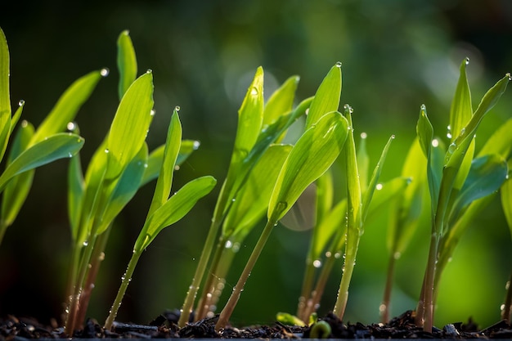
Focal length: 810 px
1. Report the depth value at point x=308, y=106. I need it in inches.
Around 10.8 inches.
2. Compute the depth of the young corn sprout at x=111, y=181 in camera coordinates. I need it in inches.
Around 10.8 inches.
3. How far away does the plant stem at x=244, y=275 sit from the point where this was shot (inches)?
Around 10.4 inches.
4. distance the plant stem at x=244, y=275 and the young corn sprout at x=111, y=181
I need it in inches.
Around 2.2 inches.
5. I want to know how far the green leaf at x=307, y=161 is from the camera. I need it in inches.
Around 10.1 inches.
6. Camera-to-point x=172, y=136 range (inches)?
Around 10.0 inches.
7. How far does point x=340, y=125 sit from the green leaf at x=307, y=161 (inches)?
Around 0.7 inches.
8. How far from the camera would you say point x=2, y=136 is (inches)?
Around 10.5 inches.
